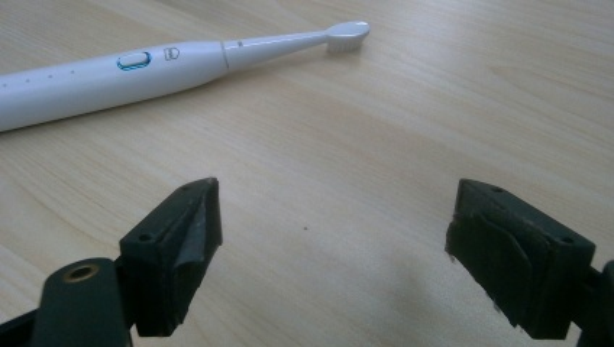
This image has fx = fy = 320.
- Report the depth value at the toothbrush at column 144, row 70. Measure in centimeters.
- roughly 15.8 cm
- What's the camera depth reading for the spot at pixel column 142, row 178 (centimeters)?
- roughly 15.0 cm
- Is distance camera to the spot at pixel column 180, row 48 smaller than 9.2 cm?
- no
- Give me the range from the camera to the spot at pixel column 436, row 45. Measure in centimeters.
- roughly 19.1 cm
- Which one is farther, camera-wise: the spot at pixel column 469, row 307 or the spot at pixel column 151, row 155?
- the spot at pixel column 151, row 155
